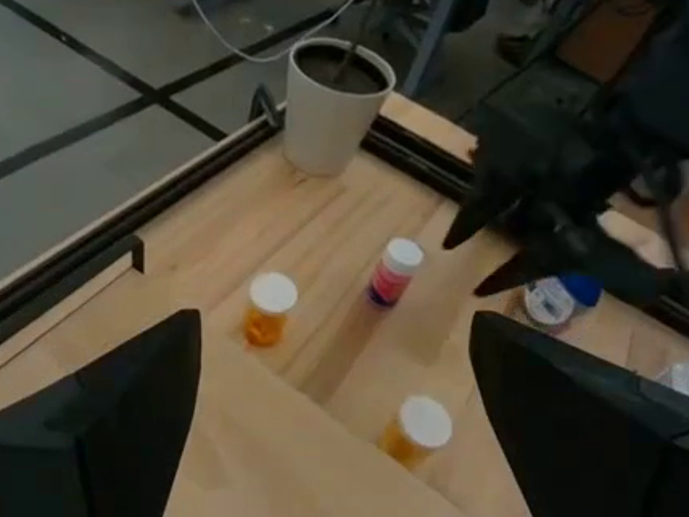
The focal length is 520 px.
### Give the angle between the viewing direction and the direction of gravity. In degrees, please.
46

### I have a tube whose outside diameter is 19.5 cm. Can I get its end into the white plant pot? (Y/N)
N

